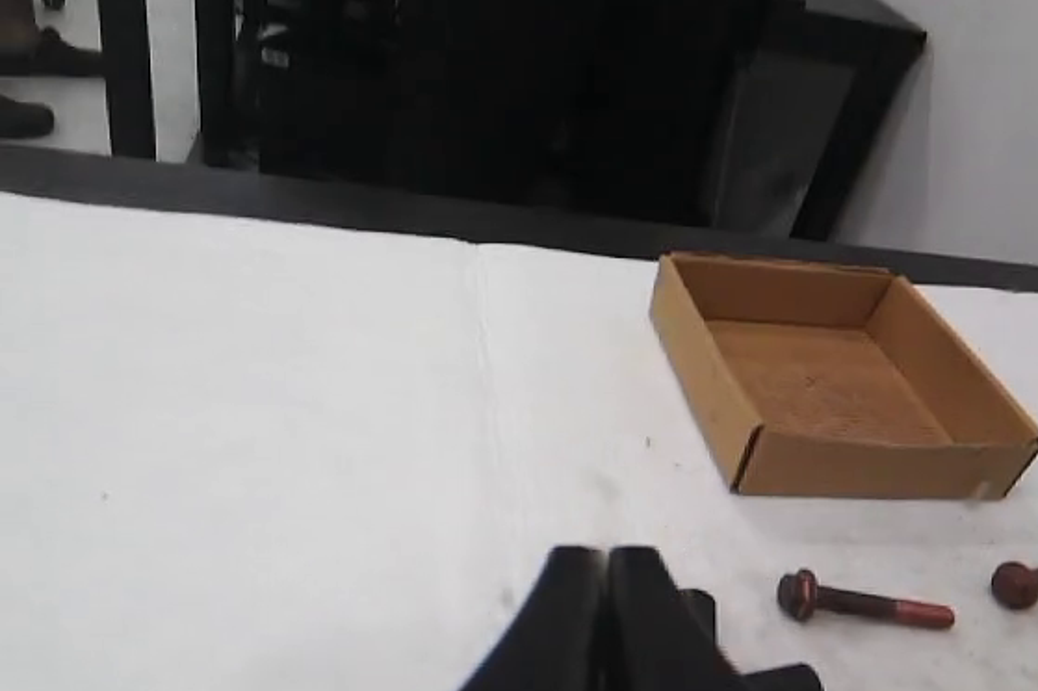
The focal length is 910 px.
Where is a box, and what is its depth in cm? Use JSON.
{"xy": [875, 465], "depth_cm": 41.9}
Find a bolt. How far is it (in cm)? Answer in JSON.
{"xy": [864, 602], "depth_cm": 36.5}
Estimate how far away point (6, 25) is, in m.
2.115
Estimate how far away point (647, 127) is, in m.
1.250
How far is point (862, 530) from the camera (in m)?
0.417
